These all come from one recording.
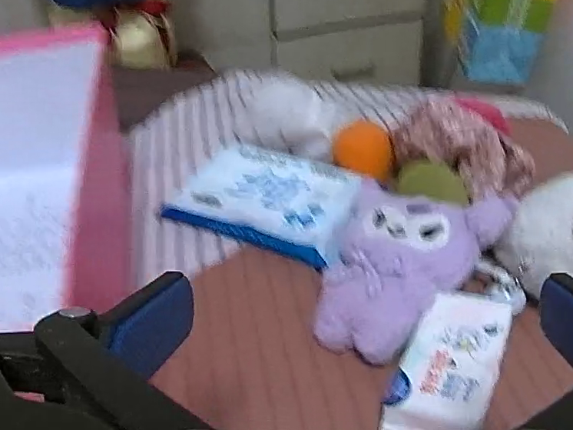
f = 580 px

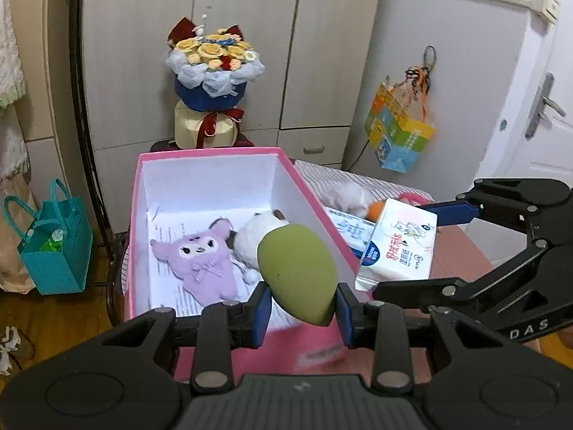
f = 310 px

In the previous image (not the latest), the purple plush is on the right.
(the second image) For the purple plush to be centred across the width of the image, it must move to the right.
